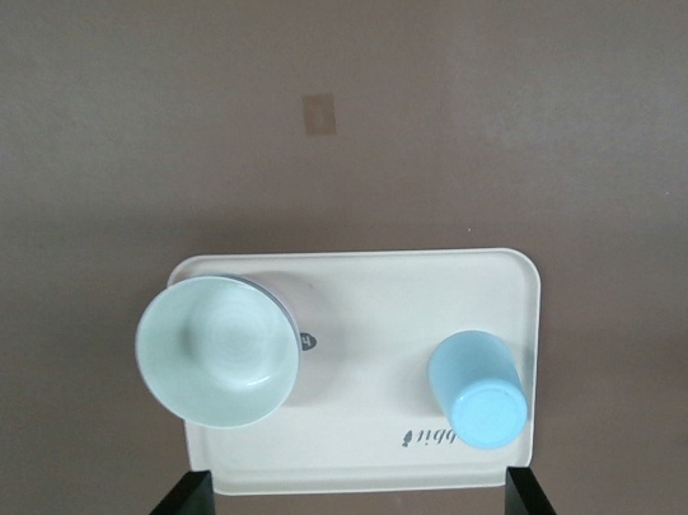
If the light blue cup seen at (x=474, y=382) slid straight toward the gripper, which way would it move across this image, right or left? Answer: left
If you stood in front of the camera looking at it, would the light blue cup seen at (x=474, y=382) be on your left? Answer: yes
